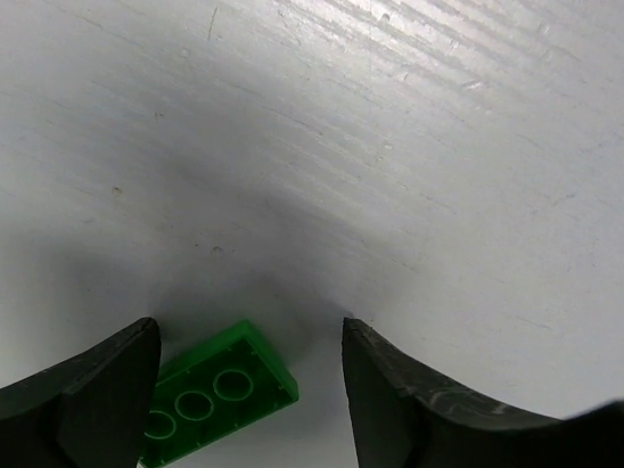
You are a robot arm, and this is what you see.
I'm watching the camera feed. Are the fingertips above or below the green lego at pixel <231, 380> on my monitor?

above

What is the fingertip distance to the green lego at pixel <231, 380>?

1.8 cm

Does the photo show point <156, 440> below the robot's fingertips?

yes

